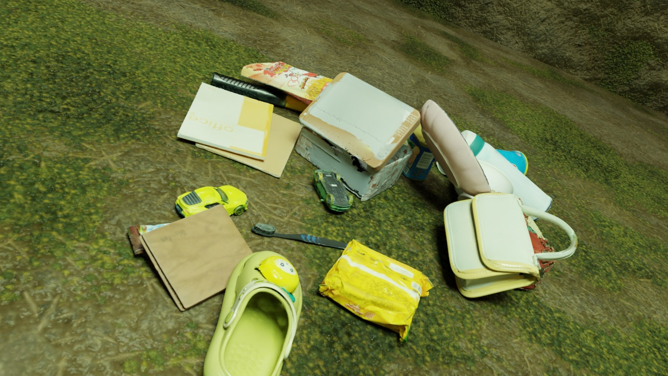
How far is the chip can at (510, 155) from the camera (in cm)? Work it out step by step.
Edge pixels: (435, 163), (528, 162)
True size across the line of sight: about 20.4 cm
Size in the image = sqrt((528 - 435)^2 + (163 - 162)^2) = 93 px
Focal length: about 480 px
Distance from the camera = focal length * true size / size in the image = 480 * 20.4 / 93 = 105.3 cm
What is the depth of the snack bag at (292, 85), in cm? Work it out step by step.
Edge pixels: (243, 66), (320, 92)
True size across the line of sight: about 16.6 cm
Size in the image = sqrt((320 - 243)^2 + (92 - 66)^2) = 81 px
Distance from the camera = focal length * true size / size in the image = 480 * 16.6 / 81 = 98.4 cm
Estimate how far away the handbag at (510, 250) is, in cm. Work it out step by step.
Edge pixels: (447, 244), (577, 244)
True size across the line of sight: about 19.5 cm
Size in the image = 577 - 447 = 130 px
Distance from the camera = focal length * true size / size in the image = 480 * 19.5 / 130 = 72.0 cm
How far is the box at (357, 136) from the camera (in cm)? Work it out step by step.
Edge pixels: (307, 106), (400, 175)
True size across the line of sight: about 20.4 cm
Size in the image = sqrt((400 - 307)^2 + (175 - 106)^2) = 116 px
Distance from the camera = focal length * true size / size in the image = 480 * 20.4 / 116 = 84.4 cm
